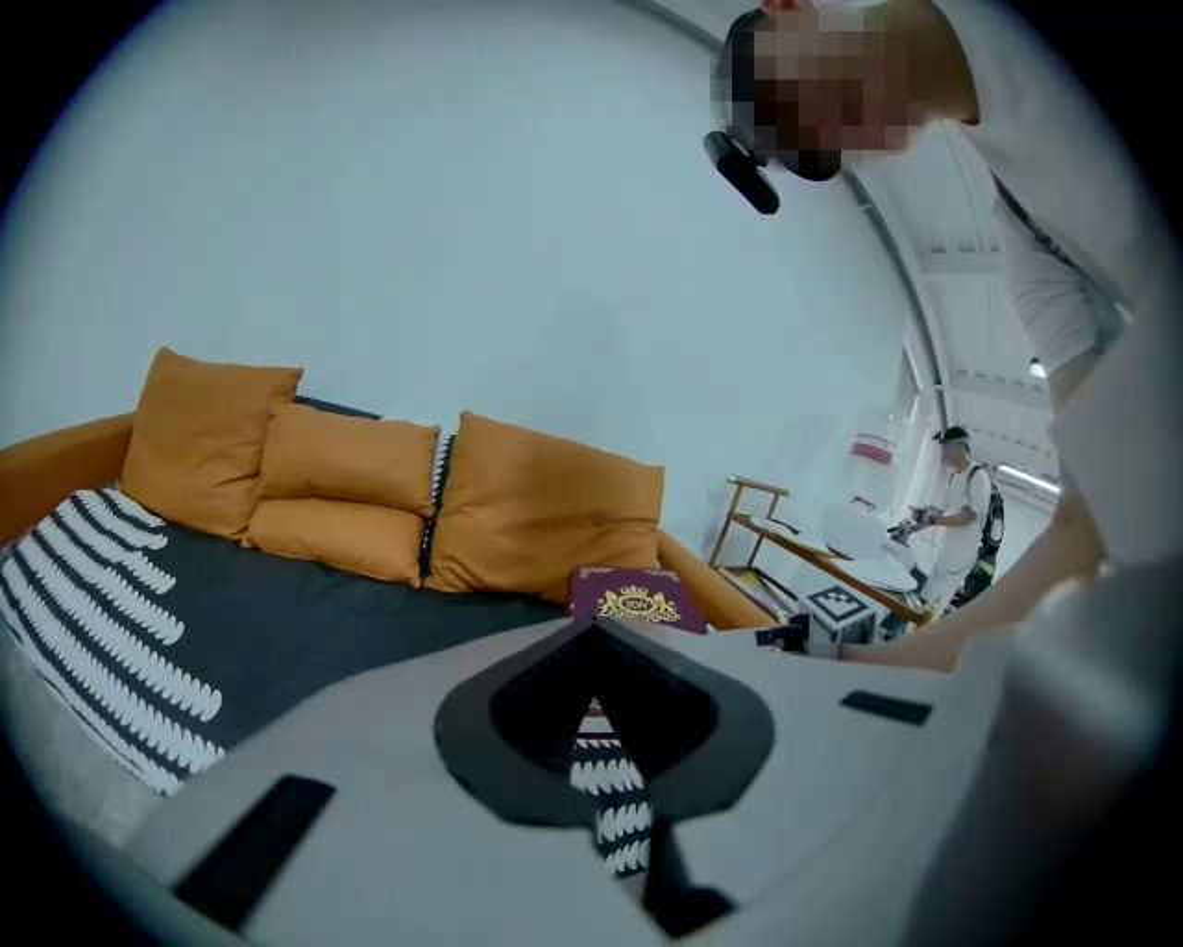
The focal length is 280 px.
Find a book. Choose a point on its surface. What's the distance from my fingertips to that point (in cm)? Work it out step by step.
Where the fingertips would meet: pixel (611, 607), depth ~ 11.0 cm
Book: pixel (636, 602), depth ~ 32.5 cm
Ahead = object depth - fingertip depth = 32.5 - 11.0 = 21.5 cm
Right of the fingertips ~ 4.7 cm
Down from the fingertips ~ 9.9 cm
Total distance = sqrt(ahead**2 + right**2 + down**2) = sqrt(21.5**2 + 4.7**2 + 9.9**2) = 24.1 cm
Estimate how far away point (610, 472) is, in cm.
65.6
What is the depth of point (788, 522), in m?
1.265
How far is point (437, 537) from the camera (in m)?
0.518
